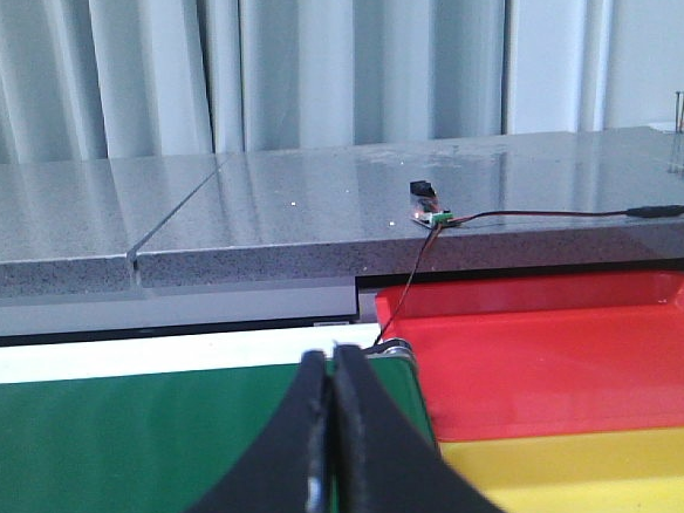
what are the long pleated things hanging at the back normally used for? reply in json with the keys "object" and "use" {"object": "curtains", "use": "covering a window for privacy or to block light"}
How far does the camera sit from the red tray near (x=552, y=360)? Give it in m. Digits only. 0.526
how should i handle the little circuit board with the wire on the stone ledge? gently, without tugging the wire
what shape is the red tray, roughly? rectangular
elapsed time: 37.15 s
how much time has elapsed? 37.15 s
depth check: the yellow tray near (x=588, y=477) beyond the spot at pixel (x=200, y=137)? (yes/no) No
